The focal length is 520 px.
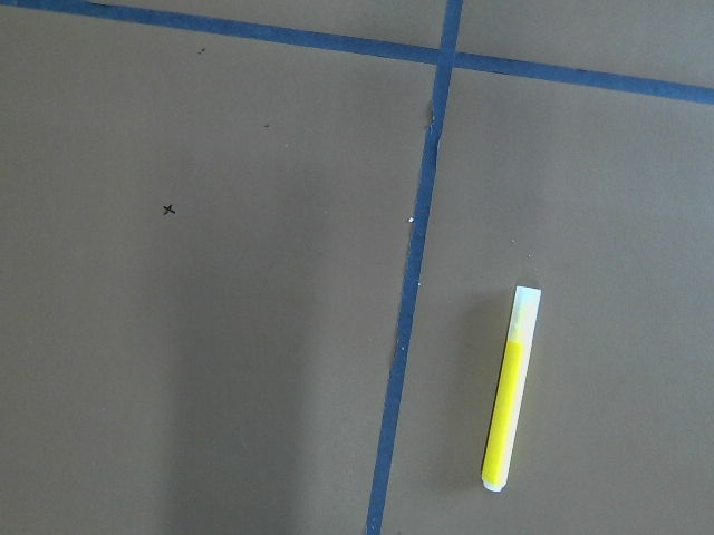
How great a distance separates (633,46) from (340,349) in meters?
0.275

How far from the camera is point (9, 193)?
1.131 ft

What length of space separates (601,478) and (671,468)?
0.152ft

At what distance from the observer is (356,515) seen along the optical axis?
1.132 ft

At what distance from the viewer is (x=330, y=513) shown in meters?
0.345

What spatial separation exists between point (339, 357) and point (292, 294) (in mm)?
52

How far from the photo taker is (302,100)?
1.114 ft

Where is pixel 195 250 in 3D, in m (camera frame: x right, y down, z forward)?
(-0.108, -0.010, 0.343)

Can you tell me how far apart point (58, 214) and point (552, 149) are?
1.083ft

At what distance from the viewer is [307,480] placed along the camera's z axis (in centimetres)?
34.5

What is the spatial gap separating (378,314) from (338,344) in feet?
0.110

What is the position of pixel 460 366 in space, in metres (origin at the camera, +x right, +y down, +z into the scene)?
(0.067, 0.066, 0.341)

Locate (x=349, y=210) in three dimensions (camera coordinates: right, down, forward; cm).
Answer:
(-0.6, -3.7, 34.0)

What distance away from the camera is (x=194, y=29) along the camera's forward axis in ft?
1.115

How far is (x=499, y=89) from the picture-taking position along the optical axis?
0.337 m

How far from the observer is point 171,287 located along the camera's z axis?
0.344 metres

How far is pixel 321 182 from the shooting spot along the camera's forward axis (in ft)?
1.117

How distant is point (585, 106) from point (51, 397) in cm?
40.4
